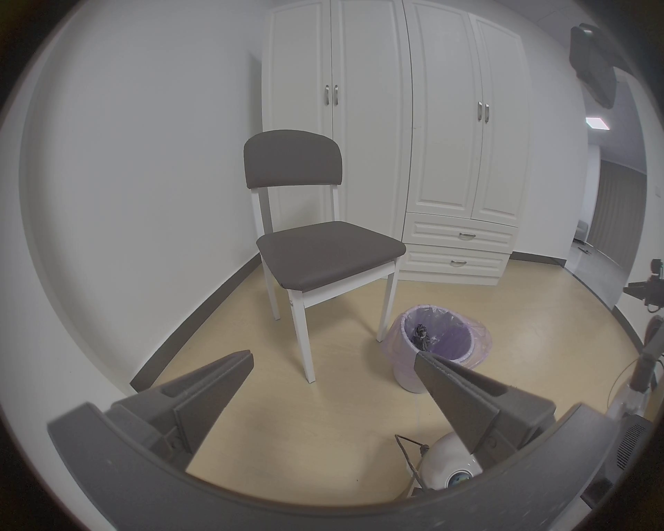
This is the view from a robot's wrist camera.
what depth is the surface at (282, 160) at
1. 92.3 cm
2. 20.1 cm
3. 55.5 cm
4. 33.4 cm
3
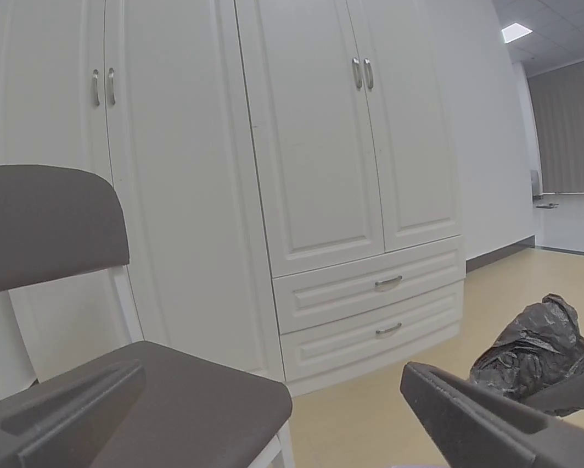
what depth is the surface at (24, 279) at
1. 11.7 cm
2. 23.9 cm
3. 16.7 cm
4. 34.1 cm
4
